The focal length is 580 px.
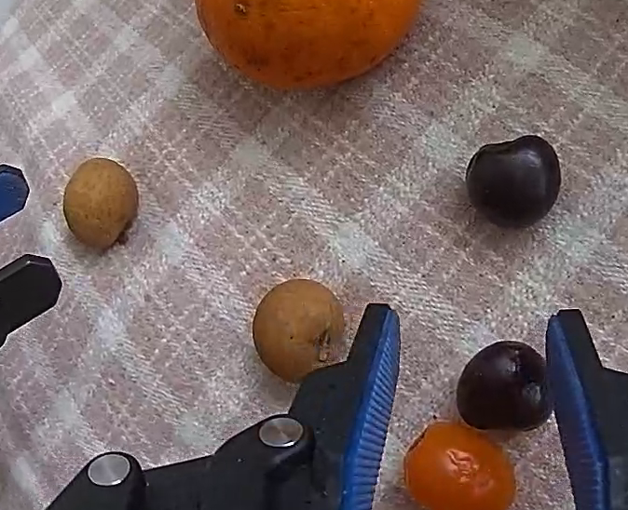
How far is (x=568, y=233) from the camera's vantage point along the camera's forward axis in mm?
142

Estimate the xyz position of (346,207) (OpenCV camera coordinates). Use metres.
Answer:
(0.010, -0.014, 0.170)

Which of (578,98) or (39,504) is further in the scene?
(39,504)

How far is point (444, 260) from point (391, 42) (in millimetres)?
64

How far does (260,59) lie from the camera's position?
15.6 centimetres

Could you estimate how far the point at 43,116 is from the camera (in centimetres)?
23.4

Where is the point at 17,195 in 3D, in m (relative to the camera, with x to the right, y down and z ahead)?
(-0.114, -0.018, 0.195)

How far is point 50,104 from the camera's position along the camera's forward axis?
0.235 m

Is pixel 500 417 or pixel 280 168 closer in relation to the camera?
pixel 500 417

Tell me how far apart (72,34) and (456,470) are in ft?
0.804

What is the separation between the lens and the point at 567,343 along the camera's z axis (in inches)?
3.92

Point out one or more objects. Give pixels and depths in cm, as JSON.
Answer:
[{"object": "small tangerine", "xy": [460, 472], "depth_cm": 12.4}, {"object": "dark cherry", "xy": [505, 385], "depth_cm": 12.6}]

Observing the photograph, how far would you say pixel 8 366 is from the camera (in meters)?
0.212

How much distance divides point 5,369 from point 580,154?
0.229 m

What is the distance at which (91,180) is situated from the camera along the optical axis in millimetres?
185

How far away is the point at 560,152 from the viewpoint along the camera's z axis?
5.79 inches

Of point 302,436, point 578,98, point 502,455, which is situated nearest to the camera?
point 302,436

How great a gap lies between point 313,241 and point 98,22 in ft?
0.523
